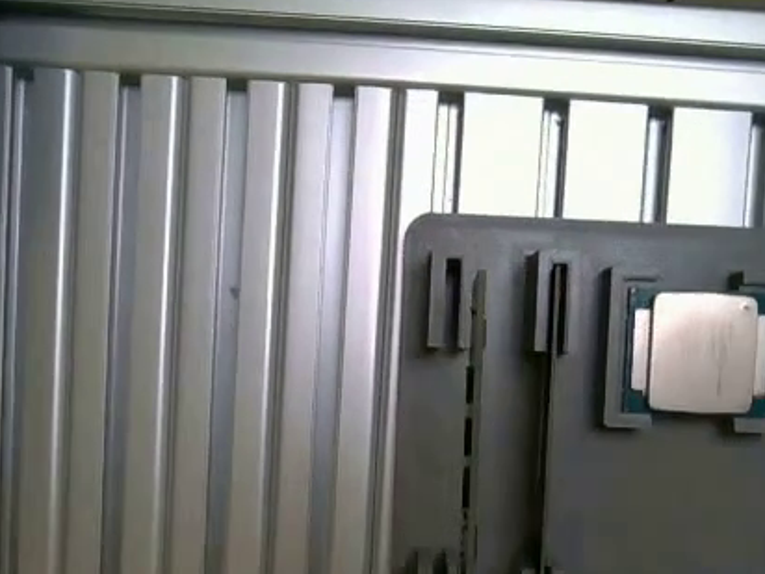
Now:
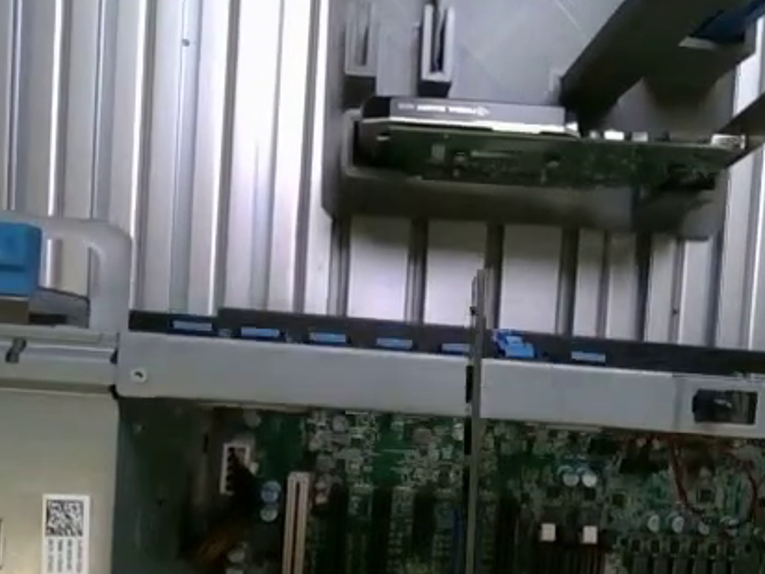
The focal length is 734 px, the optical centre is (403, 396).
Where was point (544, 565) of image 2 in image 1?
out of view
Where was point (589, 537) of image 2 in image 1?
out of view
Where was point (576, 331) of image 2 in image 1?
out of view
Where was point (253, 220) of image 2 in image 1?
out of view
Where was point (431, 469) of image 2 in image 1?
out of view
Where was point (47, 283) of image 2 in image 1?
out of view
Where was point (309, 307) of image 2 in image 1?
out of view
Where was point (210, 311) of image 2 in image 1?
out of view
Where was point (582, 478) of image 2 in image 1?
out of view
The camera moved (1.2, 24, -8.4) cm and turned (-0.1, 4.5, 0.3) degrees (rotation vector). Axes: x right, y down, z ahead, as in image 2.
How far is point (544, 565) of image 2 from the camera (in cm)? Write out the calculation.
In image 1: out of view, so can't triangulate
Depth ≈ 36.5 cm
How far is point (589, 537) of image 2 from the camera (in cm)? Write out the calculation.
In image 1: out of view, so can't triangulate
Depth ≈ 34.9 cm
